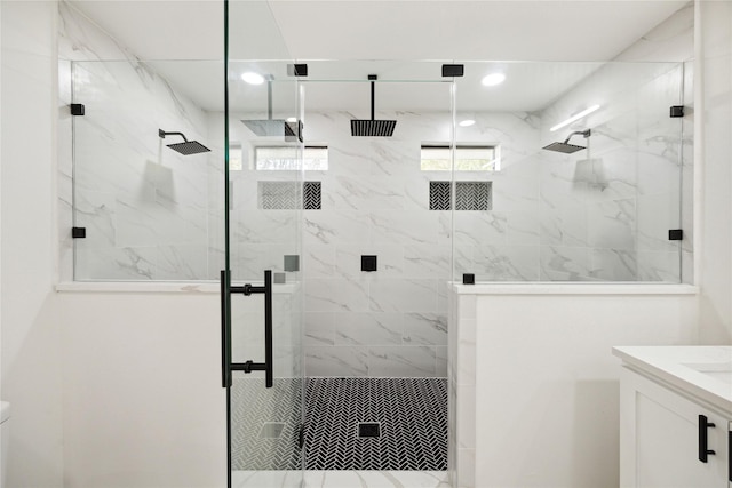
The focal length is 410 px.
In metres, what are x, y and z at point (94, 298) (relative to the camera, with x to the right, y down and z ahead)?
(-1.21, 0.25, 1.81)

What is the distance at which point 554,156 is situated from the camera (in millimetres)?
1882

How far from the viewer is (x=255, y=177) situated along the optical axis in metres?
1.24

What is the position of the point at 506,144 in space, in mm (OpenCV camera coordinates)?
(649, -461, 1882)

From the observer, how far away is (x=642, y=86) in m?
1.90

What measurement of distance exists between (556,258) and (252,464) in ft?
4.98

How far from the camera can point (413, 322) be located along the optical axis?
327cm

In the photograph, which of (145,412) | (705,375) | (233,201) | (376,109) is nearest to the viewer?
(233,201)

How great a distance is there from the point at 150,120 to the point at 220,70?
16.1 inches

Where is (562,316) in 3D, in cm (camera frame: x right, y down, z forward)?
(90, 33, 186)

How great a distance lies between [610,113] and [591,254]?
2.18 ft

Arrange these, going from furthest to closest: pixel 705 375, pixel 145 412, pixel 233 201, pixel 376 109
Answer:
pixel 376 109
pixel 145 412
pixel 705 375
pixel 233 201

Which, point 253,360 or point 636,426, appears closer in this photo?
point 253,360

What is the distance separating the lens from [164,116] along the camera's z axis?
1.94 metres

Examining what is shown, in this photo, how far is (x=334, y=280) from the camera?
332 centimetres

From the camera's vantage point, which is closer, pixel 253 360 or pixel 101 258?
pixel 253 360

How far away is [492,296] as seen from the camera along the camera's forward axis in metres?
1.85

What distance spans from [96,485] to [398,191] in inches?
98.9

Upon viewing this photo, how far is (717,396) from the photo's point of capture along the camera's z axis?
1122mm

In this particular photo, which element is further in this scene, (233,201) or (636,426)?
(636,426)

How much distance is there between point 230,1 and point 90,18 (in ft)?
4.91

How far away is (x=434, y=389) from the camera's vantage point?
10.2 ft

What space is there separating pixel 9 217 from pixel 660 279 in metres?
2.82
